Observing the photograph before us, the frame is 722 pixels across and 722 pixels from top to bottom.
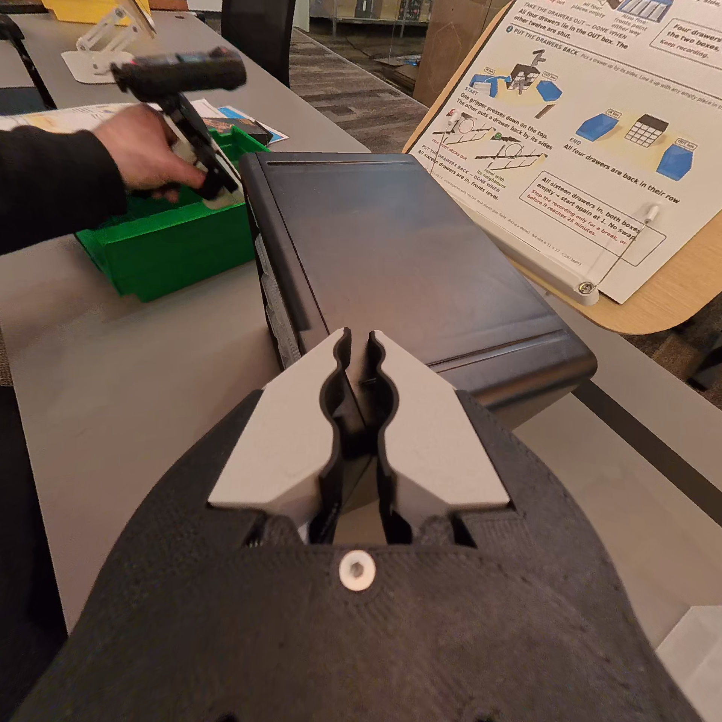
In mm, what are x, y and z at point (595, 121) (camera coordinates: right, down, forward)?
(224, -229, 289)

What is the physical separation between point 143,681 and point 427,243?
22.2 centimetres

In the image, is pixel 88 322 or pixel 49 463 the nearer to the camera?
pixel 49 463

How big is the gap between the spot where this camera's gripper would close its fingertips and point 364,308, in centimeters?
2.1

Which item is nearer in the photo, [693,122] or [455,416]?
[455,416]

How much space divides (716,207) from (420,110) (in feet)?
11.44

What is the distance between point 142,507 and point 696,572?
0.51 metres

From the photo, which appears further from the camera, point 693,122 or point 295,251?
point 693,122

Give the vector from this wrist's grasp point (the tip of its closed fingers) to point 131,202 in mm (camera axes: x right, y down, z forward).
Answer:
(-362, -236, 325)

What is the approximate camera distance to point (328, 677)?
3.9 cm

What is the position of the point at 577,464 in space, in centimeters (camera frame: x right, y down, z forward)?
(26.4, 12.7, 37.0)

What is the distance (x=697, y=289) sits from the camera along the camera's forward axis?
25.8cm

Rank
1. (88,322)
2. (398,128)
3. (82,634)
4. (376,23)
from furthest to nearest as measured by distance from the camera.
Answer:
(376,23) > (398,128) > (88,322) > (82,634)

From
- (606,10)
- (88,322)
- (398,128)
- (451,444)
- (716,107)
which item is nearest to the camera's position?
(451,444)

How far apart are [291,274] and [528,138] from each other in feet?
1.02

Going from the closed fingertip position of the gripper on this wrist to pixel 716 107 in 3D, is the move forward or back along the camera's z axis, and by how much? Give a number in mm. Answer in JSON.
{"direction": "forward", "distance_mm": 102}

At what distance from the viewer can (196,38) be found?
1.04 m

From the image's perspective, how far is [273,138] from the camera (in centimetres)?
72.0

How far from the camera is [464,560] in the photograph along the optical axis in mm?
51

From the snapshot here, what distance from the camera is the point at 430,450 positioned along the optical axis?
75 millimetres

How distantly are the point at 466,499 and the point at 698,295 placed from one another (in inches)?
13.35

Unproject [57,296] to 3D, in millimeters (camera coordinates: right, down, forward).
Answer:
(-400, -84, 399)

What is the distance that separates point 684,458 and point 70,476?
0.71 m

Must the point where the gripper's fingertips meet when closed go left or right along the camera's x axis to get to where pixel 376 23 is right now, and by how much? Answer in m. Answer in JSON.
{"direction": "right", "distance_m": 0.219}

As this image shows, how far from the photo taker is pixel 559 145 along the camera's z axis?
0.990 ft

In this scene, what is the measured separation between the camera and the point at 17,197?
28.0cm

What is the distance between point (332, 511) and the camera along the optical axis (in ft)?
0.87
